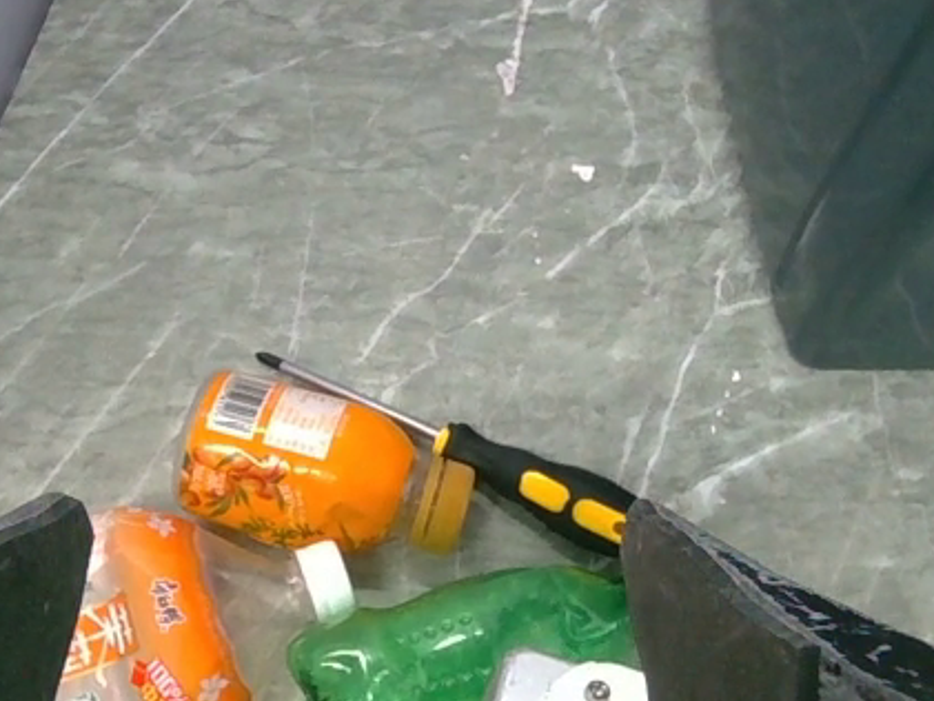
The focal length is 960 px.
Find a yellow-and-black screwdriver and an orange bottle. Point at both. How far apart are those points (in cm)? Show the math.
Yellow-and-black screwdriver: pixel (569, 495), depth ≈ 40.0 cm
Orange bottle: pixel (300, 473), depth ≈ 37.8 cm
Difference in the image plane ≈ 11.0 cm
Depth difference = 40.0 − 37.8 = 2.2 cm
Distance = √(difference in the image plane² + depth difference²) = √(11.0² + 2.2²) = 11.2 cm
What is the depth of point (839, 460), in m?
0.43
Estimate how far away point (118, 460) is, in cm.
44.3
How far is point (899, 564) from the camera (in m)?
0.41
